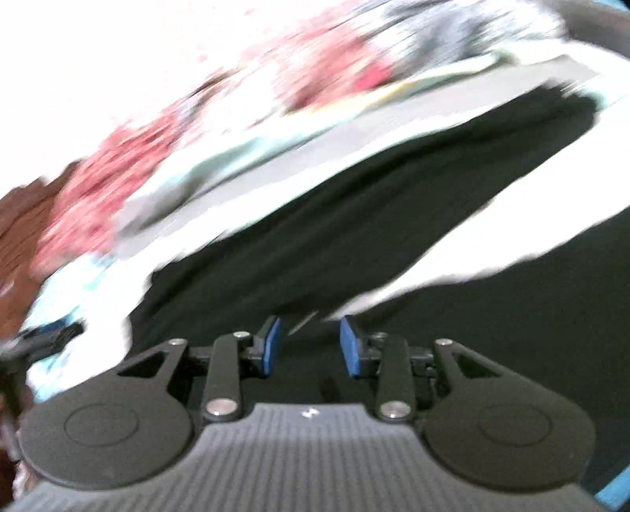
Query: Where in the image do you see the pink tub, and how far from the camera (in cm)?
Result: not found
Query: Is the spot at pixel (x=217, y=314) set back farther from the camera than the spot at pixel (x=469, y=240)? Answer yes or no.
Result: yes
Query: the depth at the spot at pixel (x=481, y=48)?
Result: 45.4 cm
Query: Tell me the distance from the viewpoint to the pants near (x=354, y=217).
Result: 33.4 cm
